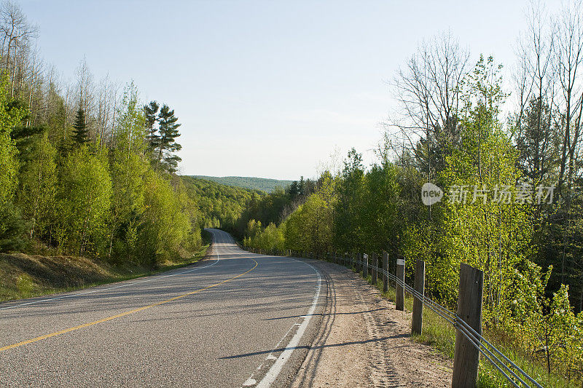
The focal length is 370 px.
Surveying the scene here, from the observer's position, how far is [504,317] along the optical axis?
1058 cm

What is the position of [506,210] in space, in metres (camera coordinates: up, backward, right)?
(-0.52, -11.65, 6.72)

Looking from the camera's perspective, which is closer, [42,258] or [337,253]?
[42,258]

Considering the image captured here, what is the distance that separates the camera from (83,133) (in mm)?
34531

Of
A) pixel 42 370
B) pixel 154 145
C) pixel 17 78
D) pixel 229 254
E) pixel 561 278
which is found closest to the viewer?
pixel 42 370

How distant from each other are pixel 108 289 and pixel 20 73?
101 feet

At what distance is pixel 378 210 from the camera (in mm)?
26859

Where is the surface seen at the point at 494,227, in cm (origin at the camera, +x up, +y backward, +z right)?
(-103, -1146, 625)

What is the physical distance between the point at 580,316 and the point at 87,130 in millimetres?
36589

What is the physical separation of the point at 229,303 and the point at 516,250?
8608mm

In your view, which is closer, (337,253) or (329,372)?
(329,372)

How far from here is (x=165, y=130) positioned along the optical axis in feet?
166

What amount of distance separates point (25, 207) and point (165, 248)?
1861 centimetres

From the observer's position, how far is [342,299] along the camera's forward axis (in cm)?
1090

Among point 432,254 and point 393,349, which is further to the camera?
point 432,254

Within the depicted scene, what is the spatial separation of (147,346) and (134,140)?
2334cm

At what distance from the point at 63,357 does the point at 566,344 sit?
955cm

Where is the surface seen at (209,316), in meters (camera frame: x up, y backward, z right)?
(-2.50, -7.60, -1.67)

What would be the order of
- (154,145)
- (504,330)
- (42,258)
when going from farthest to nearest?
1. (154,145)
2. (42,258)
3. (504,330)

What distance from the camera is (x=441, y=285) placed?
1405cm

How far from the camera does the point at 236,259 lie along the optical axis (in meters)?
41.7

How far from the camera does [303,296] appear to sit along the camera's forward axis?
11086 millimetres

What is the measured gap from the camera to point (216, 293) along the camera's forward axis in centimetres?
1126
